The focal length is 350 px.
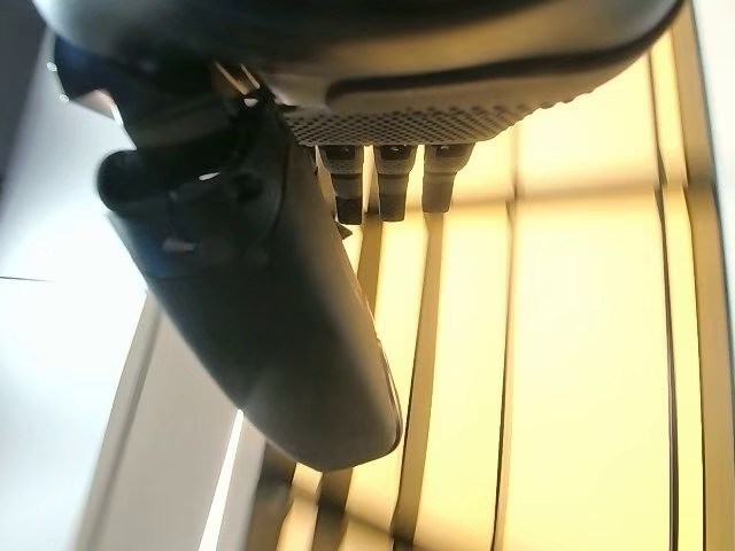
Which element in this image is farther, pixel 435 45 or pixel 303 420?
pixel 303 420

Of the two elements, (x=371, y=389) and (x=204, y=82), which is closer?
(x=204, y=82)

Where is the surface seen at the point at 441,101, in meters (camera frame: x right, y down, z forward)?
(0.012, -0.031, 0.057)

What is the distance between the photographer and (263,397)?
71 millimetres

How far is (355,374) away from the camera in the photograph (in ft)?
0.251

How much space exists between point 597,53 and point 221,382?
0.264 ft

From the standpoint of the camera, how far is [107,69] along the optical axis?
4.3 cm

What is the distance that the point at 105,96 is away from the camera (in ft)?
0.148

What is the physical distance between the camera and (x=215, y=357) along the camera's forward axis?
0.209ft

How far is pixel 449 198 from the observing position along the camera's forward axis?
140mm

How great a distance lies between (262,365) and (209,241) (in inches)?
1.04

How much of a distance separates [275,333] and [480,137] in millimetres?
62

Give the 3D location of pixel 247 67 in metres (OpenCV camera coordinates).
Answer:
(-0.016, -0.030, 0.047)

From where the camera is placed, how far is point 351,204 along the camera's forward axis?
15.3cm

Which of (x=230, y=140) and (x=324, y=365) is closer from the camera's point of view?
(x=230, y=140)

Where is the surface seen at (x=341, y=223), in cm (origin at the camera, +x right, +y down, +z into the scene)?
(-1.1, -2.9, 15.9)

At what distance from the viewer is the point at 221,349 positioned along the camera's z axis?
62 millimetres

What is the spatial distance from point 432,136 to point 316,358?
0.184ft

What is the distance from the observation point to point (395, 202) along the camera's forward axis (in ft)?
0.508

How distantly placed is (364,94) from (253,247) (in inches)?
1.14

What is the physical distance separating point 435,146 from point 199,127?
0.077 meters
